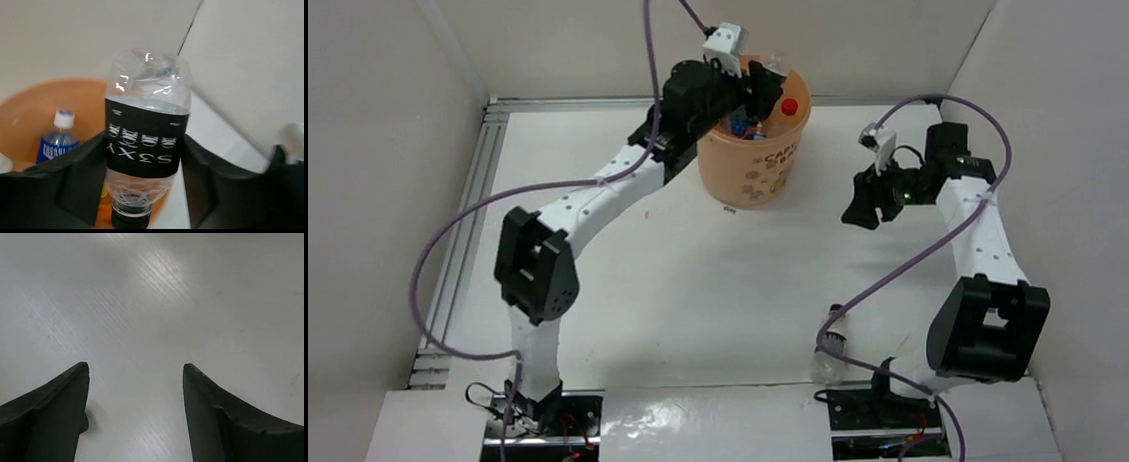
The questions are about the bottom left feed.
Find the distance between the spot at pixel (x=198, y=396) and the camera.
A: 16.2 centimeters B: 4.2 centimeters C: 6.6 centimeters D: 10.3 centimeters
D: 10.3 centimeters
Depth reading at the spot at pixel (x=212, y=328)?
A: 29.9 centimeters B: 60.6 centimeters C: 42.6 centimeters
A: 29.9 centimeters
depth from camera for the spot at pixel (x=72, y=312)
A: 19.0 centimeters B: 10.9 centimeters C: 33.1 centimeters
C: 33.1 centimeters
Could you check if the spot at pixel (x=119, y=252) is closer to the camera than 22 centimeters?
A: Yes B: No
B: No
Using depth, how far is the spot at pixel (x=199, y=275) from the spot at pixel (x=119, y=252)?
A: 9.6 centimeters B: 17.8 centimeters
A: 9.6 centimeters
